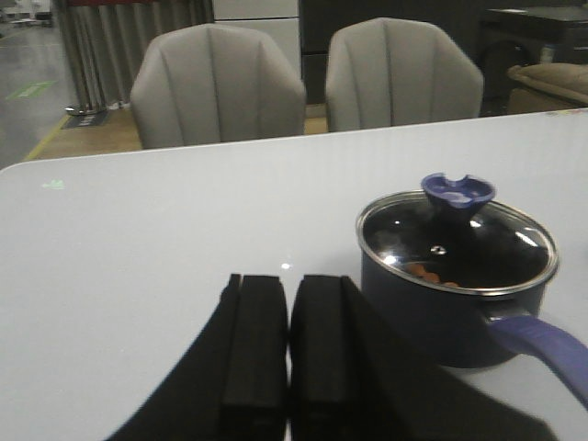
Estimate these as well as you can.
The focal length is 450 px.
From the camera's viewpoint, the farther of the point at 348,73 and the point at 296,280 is the point at 348,73.
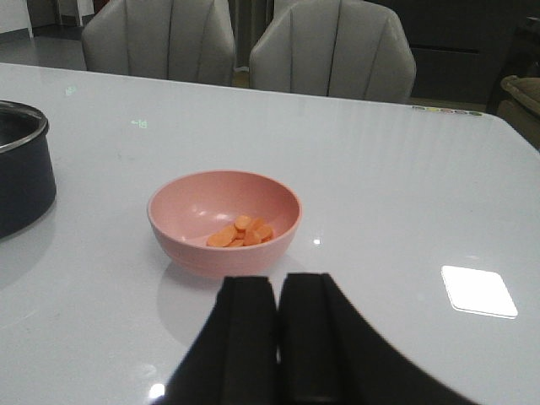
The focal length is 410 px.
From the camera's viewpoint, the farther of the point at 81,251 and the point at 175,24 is the point at 175,24.
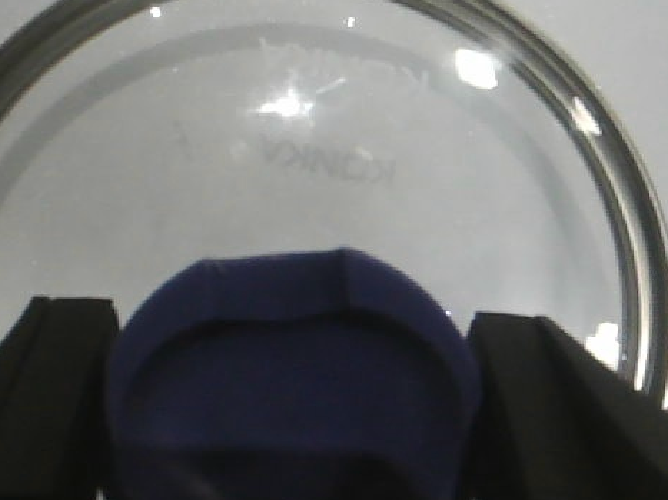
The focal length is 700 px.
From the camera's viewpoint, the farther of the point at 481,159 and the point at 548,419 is the point at 481,159.
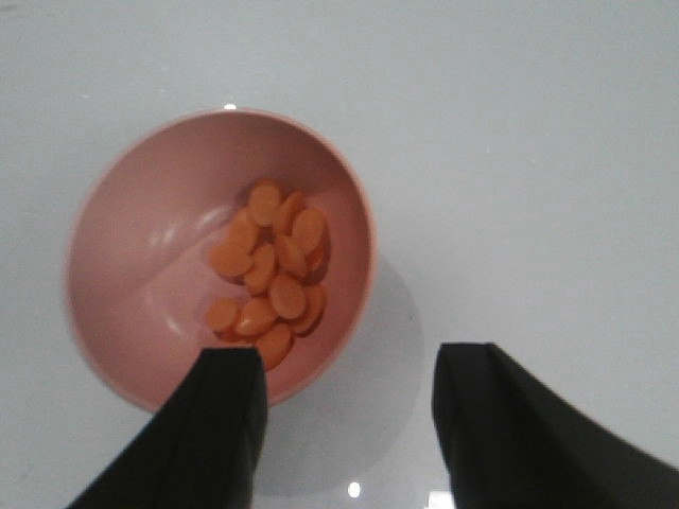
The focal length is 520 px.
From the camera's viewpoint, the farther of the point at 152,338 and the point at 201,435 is the point at 152,338.
